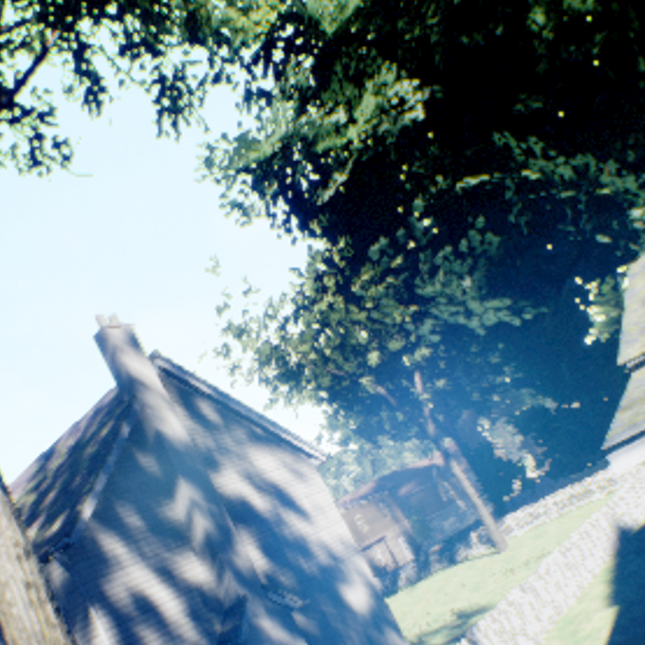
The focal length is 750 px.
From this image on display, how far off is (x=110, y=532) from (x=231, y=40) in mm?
30355

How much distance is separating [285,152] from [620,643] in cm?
3001

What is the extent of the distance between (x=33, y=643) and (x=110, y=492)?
36.5 ft

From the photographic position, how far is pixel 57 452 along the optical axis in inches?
896

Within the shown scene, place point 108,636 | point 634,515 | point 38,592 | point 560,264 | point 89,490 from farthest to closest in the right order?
1. point 560,264
2. point 634,515
3. point 89,490
4. point 108,636
5. point 38,592

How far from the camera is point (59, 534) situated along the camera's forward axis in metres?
16.1

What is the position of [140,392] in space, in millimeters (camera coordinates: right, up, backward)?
(-4939, -1959, -19813)

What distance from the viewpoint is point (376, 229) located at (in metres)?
41.1

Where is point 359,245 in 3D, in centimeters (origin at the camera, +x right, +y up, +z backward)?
(213, 435, -4772)

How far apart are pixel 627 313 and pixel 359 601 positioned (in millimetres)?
12038

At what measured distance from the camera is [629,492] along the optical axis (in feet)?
85.7

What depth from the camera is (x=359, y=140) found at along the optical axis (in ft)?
127

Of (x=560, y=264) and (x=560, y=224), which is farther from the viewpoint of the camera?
(x=560, y=264)

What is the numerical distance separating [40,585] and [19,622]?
44 centimetres

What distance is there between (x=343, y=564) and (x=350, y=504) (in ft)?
161

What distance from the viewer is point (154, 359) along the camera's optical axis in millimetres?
21142

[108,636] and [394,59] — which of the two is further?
[394,59]

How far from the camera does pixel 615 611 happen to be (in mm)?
15596

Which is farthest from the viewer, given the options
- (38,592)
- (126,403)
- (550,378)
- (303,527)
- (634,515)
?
(550,378)

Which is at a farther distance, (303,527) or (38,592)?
(303,527)

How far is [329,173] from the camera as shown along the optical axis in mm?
38509

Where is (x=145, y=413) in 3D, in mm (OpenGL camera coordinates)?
(-4785, -2501, -19611)

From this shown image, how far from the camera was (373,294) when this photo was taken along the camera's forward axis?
123 ft
